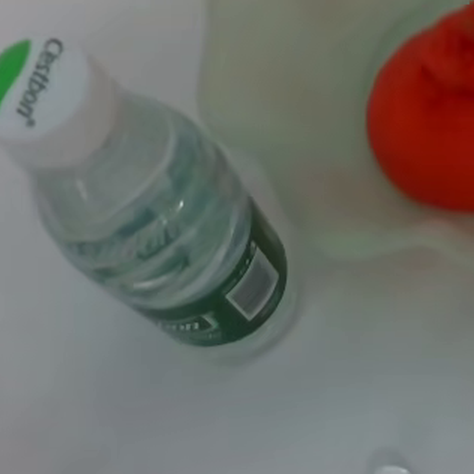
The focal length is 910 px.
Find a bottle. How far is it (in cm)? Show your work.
Position in the image: (143, 204)
Edges: (72, 263), (202, 133)
Apparent size = sqrt((202 - 72)^2 + (263 - 133)^2) = 184 px
Physical size ≈ 5.4 cm
Depth = focal length * physical size / apparent size = 910 * 5.4 / 184 = 26.7 cm
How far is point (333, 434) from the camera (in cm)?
35.4
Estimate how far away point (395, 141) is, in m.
0.344
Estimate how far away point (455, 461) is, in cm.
34.3
